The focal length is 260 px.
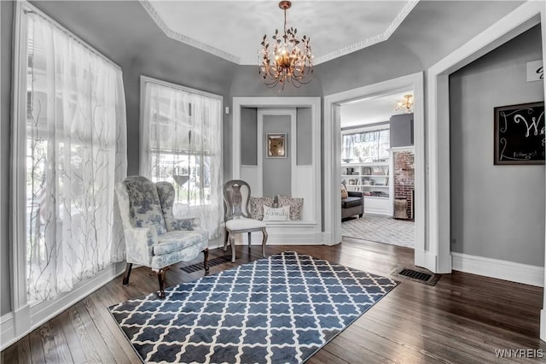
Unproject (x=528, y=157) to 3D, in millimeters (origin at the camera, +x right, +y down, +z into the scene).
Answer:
(2743, -261, 2758)

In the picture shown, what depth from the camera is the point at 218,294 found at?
2557 millimetres

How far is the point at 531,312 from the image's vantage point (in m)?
2.18

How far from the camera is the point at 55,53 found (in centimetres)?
217

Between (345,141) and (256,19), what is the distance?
6.68 meters

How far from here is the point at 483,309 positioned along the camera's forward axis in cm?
223

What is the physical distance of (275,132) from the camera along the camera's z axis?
477 cm

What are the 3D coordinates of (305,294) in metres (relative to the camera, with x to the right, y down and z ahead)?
(0.33, 1.11, 2.55)

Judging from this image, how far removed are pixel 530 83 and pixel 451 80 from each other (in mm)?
732

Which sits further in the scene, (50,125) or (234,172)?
(234,172)

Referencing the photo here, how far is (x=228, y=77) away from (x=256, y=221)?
93.1 inches

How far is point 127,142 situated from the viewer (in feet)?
10.4

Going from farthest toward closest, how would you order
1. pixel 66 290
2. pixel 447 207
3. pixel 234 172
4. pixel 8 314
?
1. pixel 234 172
2. pixel 447 207
3. pixel 66 290
4. pixel 8 314

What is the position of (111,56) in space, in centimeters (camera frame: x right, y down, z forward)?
(-180, -139, 287)

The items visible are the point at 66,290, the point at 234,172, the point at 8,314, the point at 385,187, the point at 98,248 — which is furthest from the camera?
the point at 385,187

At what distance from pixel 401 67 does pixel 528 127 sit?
1.56m

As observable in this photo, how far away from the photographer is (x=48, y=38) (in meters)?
2.10

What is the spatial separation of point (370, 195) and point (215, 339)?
7372mm

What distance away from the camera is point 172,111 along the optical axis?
3.63 metres

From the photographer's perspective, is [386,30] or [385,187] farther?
[385,187]

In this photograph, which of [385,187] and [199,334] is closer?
[199,334]

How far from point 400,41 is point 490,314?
3043 millimetres

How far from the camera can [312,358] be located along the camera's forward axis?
165 centimetres
